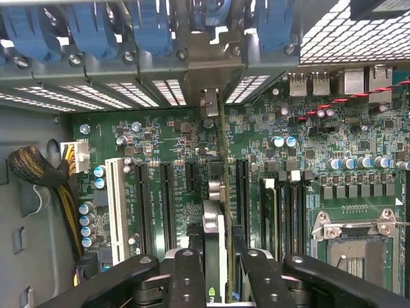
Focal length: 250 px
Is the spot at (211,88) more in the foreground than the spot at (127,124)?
Yes.

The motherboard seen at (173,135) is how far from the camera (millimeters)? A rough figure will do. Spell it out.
Two hundred six millimetres.

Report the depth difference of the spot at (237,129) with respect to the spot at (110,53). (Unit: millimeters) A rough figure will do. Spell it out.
One hundred seventeen millimetres.

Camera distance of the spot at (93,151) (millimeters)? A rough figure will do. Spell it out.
Two hundred five millimetres.

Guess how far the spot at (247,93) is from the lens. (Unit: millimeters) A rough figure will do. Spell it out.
One hundred fifty-three millimetres.

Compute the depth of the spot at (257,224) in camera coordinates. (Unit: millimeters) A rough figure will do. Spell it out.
Two hundred eleven millimetres.

